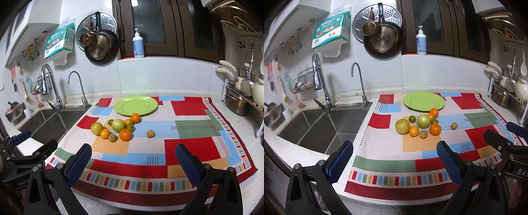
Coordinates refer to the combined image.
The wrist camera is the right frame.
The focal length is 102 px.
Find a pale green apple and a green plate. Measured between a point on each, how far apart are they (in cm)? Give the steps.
Pale green apple: pixel (423, 121), depth: about 33.6 cm
Green plate: pixel (423, 101), depth: about 53.0 cm
Offset across the image: about 10.7 cm
Depth offset = 53.0 - 33.6 = 19.4 cm
Distance = sqrt(offset across the image^2 + depth offset^2) = sqrt(10.7^2 + 19.4^2) = 22.2 cm
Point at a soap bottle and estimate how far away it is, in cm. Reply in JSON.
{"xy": [421, 43], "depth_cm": 47.2}
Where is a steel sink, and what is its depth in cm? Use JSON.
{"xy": [318, 127], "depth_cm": 49.5}
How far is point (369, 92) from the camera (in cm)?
63.2
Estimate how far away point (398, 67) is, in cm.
55.2
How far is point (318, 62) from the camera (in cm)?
42.4
